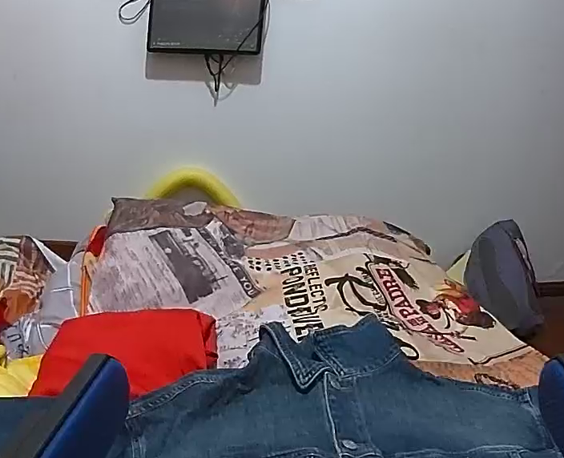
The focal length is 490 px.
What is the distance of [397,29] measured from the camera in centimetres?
165.2

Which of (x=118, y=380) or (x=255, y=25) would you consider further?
(x=255, y=25)

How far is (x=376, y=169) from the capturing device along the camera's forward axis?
5.968ft

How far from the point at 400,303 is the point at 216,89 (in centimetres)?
111.9

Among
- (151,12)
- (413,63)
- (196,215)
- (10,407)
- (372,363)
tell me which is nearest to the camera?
(10,407)

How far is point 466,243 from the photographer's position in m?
1.950

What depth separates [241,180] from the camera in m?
1.798

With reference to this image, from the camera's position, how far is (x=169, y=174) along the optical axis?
5.799ft

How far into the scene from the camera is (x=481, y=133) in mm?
1803

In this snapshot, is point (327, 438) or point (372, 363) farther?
point (372, 363)

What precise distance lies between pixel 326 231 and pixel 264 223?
13.6 cm

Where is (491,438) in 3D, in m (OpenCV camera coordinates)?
(0.237, 0.246, 0.498)

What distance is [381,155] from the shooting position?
1805 millimetres

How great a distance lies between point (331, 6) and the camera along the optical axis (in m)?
1.612

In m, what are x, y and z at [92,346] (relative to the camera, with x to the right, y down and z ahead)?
(-0.266, 0.162, 0.637)

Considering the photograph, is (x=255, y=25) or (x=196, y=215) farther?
(x=255, y=25)

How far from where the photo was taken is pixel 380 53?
167.9 centimetres

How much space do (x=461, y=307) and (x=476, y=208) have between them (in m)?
1.136

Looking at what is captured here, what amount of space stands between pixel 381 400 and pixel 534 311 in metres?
1.403

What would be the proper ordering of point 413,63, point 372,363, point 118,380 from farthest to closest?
point 413,63
point 372,363
point 118,380

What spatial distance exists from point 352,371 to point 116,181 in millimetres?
1406

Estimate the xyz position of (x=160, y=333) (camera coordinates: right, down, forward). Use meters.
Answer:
(-0.168, 0.142, 0.652)

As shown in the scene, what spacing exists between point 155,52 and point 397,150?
37.58 inches
